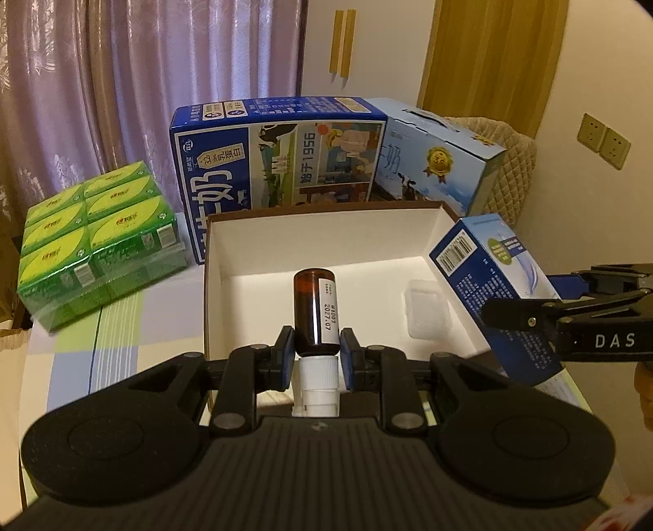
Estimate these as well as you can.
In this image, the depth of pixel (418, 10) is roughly 44.3 cm.
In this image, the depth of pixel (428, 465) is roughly 4.6 cm.
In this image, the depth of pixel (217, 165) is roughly 35.0 cm.
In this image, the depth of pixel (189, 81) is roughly 100.3 cm.
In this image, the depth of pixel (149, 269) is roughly 39.2 cm.
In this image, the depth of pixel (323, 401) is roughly 13.4 cm.
